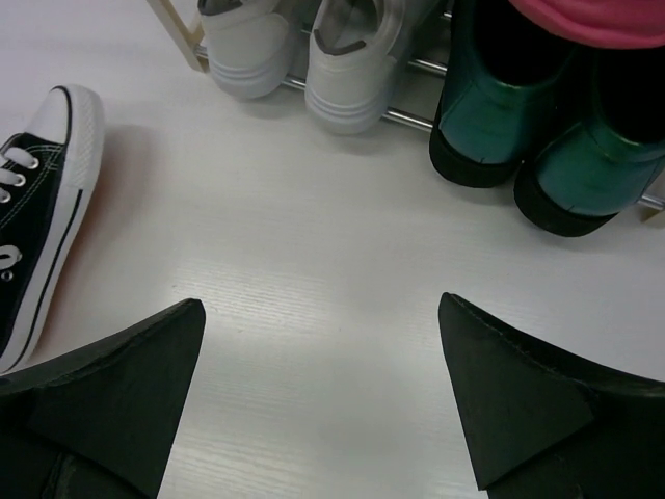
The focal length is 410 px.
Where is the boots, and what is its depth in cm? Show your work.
Position in the image: (520, 147)
Edges: (443, 85), (556, 105)
Size in pixels = √((556 - 443)² + (105 - 85)²) = 115 px
Physical size ≈ 7.9 cm
Distance from the camera = focal length × physical size / size in pixels = 410 × 7.9 / 115 = 28.2 cm
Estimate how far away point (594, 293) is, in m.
0.329
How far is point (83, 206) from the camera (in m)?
0.350
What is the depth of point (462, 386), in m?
0.124
